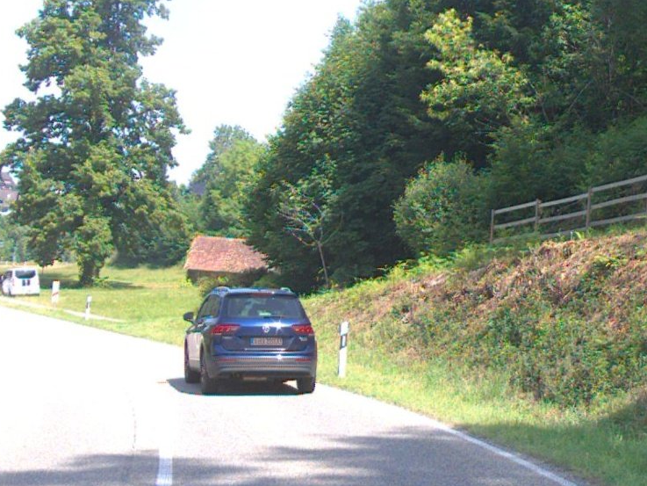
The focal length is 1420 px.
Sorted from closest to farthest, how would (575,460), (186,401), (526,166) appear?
(575,460)
(186,401)
(526,166)

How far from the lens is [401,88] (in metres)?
49.6

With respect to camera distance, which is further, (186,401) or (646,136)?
(646,136)

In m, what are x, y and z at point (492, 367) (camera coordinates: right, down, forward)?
(3.12, 2.19, 26.04)

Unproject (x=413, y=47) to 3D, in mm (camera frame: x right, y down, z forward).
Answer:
(3097, -6344, 48449)

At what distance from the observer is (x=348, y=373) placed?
2650cm

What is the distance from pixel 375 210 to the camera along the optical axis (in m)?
53.3

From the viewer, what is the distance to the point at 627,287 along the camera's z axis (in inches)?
908

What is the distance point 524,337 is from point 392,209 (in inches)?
1015

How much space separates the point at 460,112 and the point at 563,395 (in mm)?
25852

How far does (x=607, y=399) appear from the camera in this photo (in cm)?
2008

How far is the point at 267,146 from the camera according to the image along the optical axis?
58664 mm

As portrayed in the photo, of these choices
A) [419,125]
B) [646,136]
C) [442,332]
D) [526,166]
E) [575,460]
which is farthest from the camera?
[419,125]

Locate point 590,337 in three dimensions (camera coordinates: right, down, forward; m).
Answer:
(4.33, 1.45, 22.77)

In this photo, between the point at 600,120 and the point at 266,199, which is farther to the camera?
the point at 266,199

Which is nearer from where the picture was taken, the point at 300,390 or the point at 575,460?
the point at 575,460

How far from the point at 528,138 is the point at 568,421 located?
23348 mm

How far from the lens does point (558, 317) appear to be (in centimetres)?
2441

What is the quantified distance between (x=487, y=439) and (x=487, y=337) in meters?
12.5

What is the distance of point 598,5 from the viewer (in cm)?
4019

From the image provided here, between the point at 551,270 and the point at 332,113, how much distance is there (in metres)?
28.6

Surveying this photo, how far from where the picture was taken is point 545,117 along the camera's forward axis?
46935mm

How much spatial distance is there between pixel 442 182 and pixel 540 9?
733cm
